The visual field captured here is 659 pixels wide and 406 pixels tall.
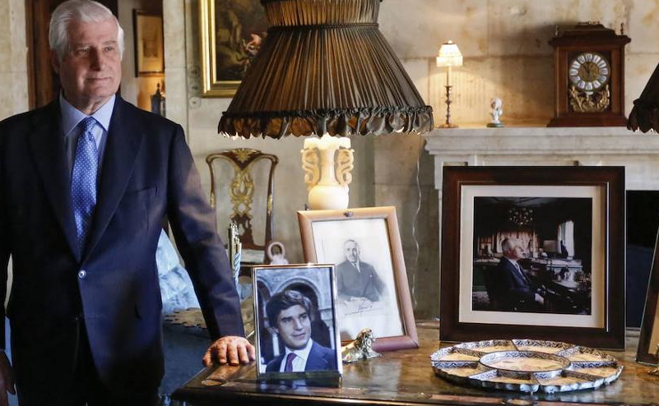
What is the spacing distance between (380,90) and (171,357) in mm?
3002

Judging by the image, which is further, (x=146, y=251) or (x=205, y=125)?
(x=205, y=125)

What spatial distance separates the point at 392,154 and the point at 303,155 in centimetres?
471

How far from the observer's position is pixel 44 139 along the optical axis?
2.57 metres

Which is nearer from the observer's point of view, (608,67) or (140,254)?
(140,254)

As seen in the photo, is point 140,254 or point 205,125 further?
point 205,125

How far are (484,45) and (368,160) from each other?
3.93 ft

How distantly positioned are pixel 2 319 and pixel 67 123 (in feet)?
1.76

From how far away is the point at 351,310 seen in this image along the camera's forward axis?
8.65 ft

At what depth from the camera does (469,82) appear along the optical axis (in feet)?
24.7

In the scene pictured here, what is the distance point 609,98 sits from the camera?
7160mm

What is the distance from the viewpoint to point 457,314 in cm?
267

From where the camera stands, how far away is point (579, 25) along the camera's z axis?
714 centimetres

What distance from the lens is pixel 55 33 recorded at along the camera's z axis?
246 cm

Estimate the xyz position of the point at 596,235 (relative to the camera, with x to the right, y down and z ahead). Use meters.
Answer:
(0.65, 0.08, 2.59)

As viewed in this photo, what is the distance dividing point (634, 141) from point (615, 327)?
4.82 m

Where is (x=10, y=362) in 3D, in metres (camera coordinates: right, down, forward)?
(-0.92, 0.46, 2.97)

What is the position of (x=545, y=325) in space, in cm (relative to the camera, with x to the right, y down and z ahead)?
(53, 30, 262)

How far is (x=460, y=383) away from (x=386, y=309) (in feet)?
1.32

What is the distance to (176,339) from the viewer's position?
522cm

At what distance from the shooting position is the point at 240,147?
26.2 feet
